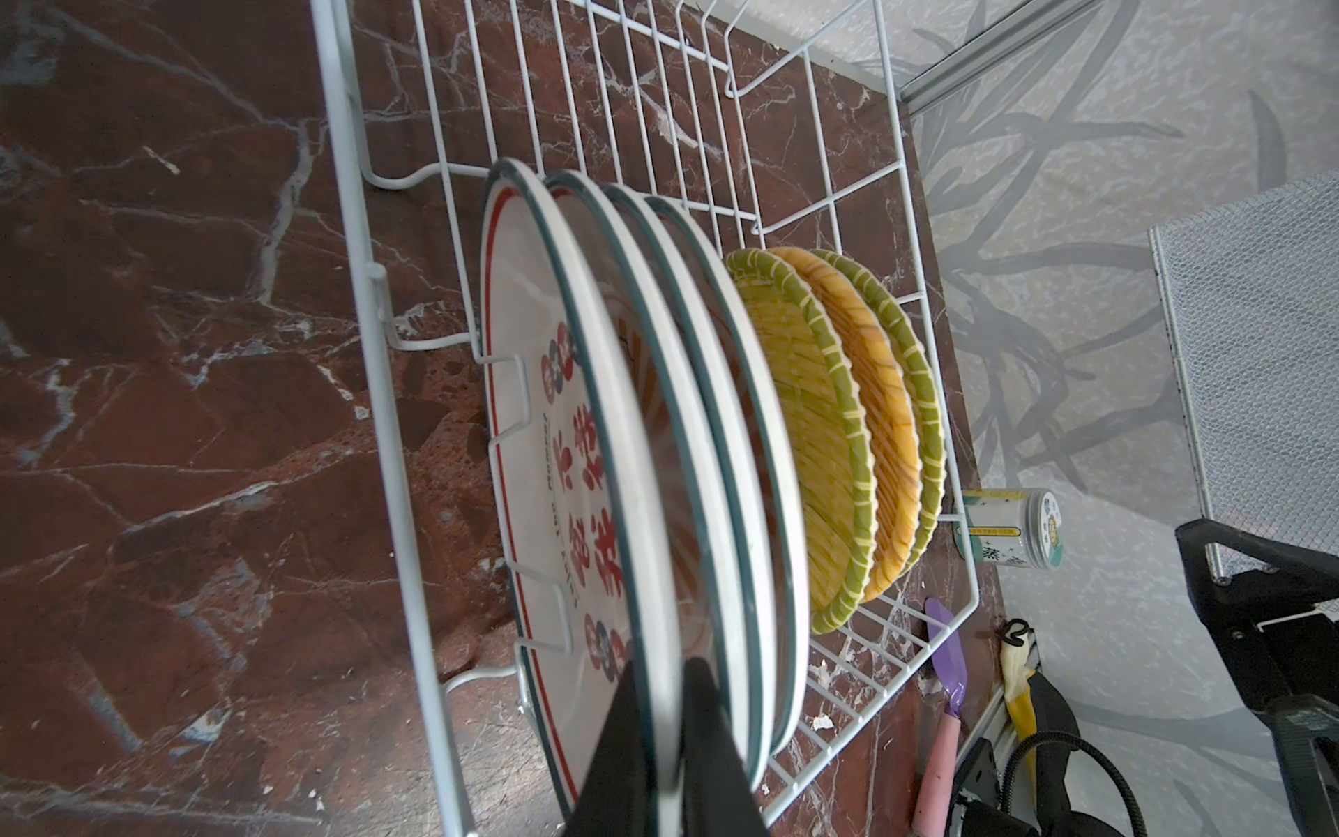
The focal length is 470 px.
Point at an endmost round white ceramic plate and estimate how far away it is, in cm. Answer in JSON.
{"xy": [676, 423], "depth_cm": 8.9}
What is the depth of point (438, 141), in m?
0.246
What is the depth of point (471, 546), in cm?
23.6
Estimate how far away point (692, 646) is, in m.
0.089
